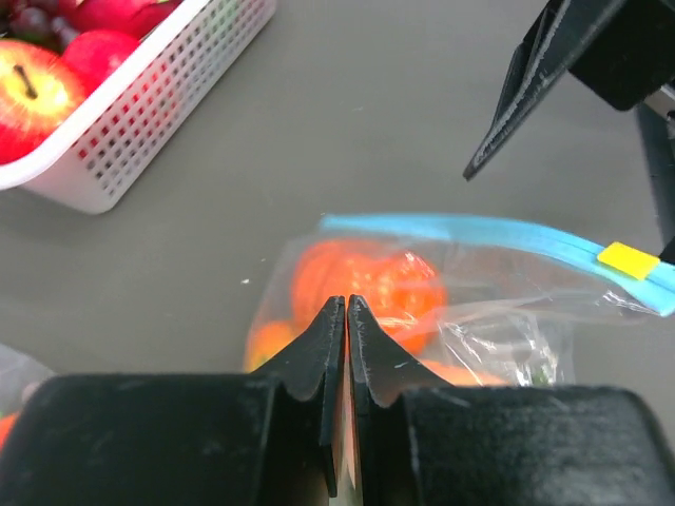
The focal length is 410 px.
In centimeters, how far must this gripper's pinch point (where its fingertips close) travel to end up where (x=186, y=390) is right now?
11.6

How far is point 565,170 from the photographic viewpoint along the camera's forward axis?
33.0 cm

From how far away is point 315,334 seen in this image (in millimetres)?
106

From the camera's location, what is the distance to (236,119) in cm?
36.4

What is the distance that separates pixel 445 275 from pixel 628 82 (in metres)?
0.150

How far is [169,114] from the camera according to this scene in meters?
0.327

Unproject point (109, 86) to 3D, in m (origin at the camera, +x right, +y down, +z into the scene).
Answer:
(-0.139, -0.099, 0.242)

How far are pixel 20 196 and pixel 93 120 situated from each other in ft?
0.536

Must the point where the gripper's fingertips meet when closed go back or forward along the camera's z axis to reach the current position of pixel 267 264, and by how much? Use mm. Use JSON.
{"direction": "forward", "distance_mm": 156}

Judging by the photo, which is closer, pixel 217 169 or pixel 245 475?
pixel 245 475

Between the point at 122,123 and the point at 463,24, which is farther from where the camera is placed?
the point at 463,24

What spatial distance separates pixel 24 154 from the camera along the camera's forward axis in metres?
0.234

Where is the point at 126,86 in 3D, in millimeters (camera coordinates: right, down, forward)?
(-130, -100, 245)

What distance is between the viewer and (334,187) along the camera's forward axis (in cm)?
33.1

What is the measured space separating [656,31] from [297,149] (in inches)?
9.74

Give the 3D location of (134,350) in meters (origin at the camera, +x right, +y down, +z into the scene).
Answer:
(-0.144, 0.067, 0.282)

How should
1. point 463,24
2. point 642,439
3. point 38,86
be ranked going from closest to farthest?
1. point 642,439
2. point 38,86
3. point 463,24

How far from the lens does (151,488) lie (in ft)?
0.096

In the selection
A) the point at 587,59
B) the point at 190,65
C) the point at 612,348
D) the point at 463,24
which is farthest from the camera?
the point at 463,24

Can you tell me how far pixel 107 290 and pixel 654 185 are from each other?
43.1 cm

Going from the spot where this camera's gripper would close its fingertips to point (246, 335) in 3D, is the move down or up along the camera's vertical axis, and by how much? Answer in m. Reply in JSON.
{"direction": "down", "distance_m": 0.037}

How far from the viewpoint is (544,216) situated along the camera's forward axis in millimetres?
314

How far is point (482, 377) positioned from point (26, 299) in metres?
0.327

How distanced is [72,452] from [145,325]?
0.286 metres

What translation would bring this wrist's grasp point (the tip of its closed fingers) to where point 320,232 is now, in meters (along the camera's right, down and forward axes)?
(-0.018, -0.035, 0.166)

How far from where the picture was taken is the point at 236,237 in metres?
0.315
